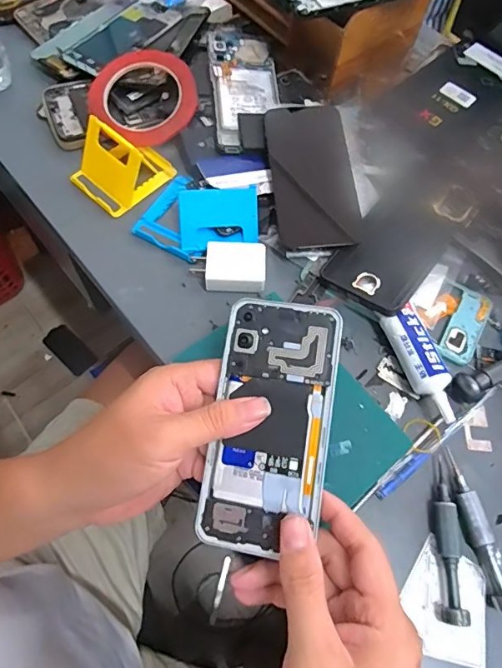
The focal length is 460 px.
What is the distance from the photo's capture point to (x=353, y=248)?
16.51 inches

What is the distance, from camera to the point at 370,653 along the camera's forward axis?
0.249m

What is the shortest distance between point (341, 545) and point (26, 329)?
3.533ft

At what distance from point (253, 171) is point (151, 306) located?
0.164 metres

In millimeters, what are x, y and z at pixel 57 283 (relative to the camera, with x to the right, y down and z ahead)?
(-509, -136, 1225)

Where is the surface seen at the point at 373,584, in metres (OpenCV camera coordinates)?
(0.067, 0.137, 0.267)

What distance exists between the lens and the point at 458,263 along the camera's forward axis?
424 mm

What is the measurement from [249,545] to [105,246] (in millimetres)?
287

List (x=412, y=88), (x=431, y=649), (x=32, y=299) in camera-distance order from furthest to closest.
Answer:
(x=32, y=299) → (x=412, y=88) → (x=431, y=649)

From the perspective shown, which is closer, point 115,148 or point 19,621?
point 19,621

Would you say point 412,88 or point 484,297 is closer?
point 484,297

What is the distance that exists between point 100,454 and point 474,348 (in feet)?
1.020

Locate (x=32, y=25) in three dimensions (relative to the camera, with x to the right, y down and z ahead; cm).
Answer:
(-26.4, -37.4, 53.7)

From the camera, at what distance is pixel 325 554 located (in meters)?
0.301

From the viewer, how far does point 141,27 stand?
1.700 feet

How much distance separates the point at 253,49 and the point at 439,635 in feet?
1.807

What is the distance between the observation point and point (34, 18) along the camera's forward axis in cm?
54.3

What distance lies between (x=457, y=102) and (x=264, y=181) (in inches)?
8.92

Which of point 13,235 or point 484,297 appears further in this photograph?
point 13,235

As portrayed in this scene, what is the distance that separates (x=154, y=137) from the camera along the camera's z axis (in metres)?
0.460

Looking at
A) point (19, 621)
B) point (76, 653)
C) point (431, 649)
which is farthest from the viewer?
point (76, 653)

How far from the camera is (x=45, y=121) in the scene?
0.491 meters

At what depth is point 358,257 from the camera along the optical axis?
1.363 feet
